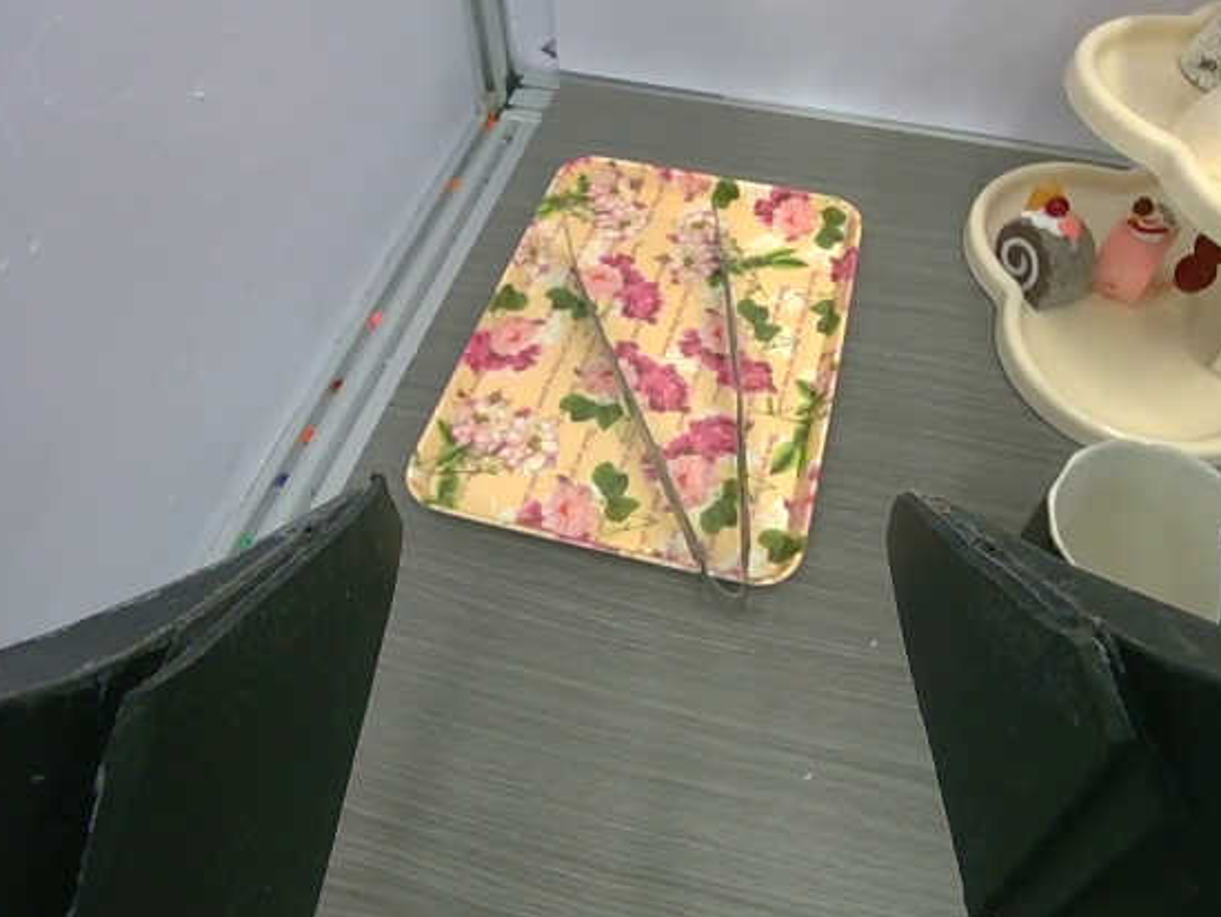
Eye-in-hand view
To bring the mug to the flowered tray @ (529, 449), is the motion to the right or to the left in the image?
[A] left
[B] right
Answer: A
Suppose the fingers open to 42 cm. Is the flowered tray @ (529, 449) narrow enough to slip between them?
[A] No
[B] Yes
Answer: B
